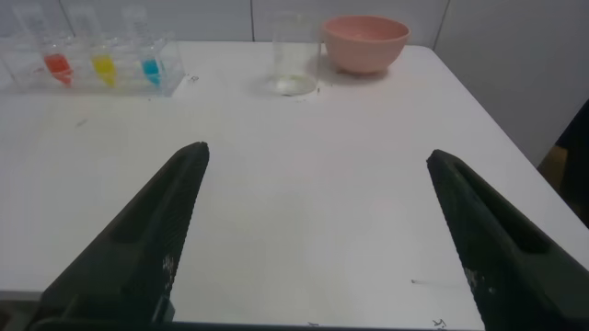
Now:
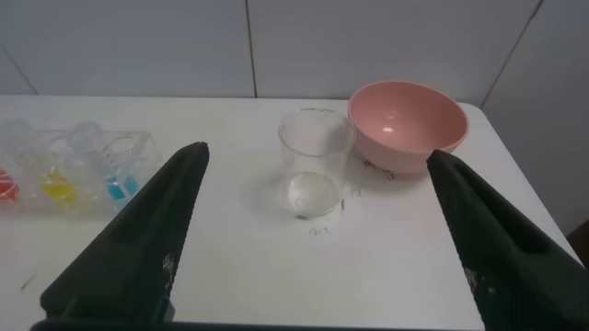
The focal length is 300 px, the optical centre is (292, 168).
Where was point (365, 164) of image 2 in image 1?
[337, 72]
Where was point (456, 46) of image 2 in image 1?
out of view
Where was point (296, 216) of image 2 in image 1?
[283, 94]
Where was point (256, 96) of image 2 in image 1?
[253, 40]
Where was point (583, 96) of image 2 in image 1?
[511, 38]
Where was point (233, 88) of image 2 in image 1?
[236, 33]
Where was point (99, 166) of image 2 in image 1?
[142, 40]
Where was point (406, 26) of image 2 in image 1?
out of view
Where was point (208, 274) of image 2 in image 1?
[216, 119]
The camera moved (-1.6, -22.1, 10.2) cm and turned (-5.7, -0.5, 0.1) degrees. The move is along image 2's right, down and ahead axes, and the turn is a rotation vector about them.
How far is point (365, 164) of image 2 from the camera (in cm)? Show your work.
In image 1: (337, 72)
Lens distortion: small
Corrected for the turn = (337, 72) rotated by (5.7, 0.5, -0.1) degrees = (341, 38)
Parallax in y = 38 - 164 = -126 px
Pixels from centre = 38 - 168 = -130 px
Depth = (focal length × move down - pixels from centre × move ahead) / parallax = (300 × (-22.1) - (-130) × 10.2) / (-126) = (-6630 - (-1326)) / (-126) = -5304 / (-126) = 42.1 cm
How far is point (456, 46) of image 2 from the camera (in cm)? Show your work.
In image 1: out of view, so can't triangulate
Depth ≈ 45.1 cm
